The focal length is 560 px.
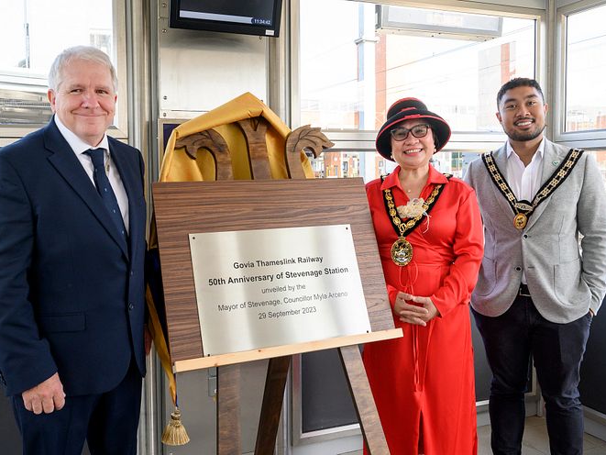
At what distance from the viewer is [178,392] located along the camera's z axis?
248 cm

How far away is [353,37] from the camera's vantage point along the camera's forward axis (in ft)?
9.18

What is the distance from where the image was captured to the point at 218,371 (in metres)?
1.52

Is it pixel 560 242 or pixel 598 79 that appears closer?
pixel 560 242

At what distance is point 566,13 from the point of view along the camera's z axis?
3071mm

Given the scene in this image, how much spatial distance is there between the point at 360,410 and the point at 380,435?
0.32 feet

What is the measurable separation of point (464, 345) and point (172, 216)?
1143 mm

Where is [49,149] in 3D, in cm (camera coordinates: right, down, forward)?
(-70, -21, 154)

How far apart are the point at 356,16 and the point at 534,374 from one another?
86.8 inches

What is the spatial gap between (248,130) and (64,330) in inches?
33.1

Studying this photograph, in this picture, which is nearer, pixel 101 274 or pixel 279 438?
pixel 101 274

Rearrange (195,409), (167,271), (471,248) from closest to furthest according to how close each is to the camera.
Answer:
1. (167,271)
2. (471,248)
3. (195,409)

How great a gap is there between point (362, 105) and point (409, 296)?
1.26m

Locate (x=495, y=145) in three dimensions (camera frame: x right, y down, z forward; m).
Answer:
(1.06, -0.45, 3.13)

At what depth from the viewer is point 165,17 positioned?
233 centimetres

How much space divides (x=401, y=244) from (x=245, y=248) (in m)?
0.62

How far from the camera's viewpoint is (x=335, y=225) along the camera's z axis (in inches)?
69.7

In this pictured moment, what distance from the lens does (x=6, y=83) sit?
7.30ft

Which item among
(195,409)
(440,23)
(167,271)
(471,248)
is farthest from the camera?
(440,23)

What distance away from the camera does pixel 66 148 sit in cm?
156

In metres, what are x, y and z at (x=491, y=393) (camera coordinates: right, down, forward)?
(0.82, 0.72, 2.45)

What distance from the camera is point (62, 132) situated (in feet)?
5.25

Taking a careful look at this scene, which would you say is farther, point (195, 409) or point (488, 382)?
point (488, 382)
